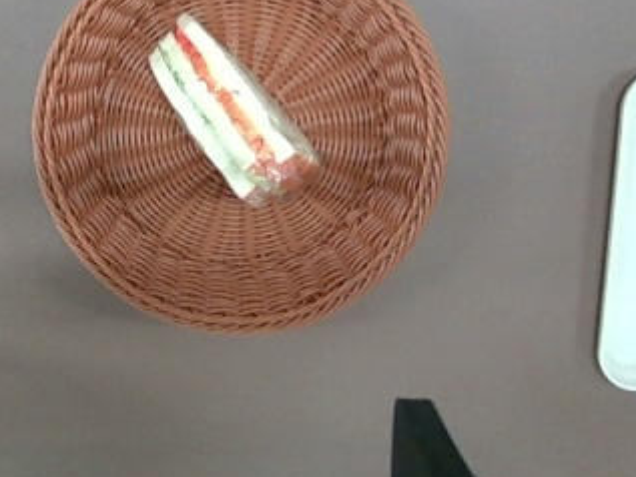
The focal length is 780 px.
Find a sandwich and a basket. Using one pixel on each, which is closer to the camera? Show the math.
Sandwich: at (227, 113), depth ≈ 50.1 cm
Basket: at (105, 213), depth ≈ 59.3 cm
Compare the depths: 50.1 < 59.3
Closer to the camera: sandwich
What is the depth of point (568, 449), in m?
0.65
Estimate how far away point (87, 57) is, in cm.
56.0
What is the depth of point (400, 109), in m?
0.57
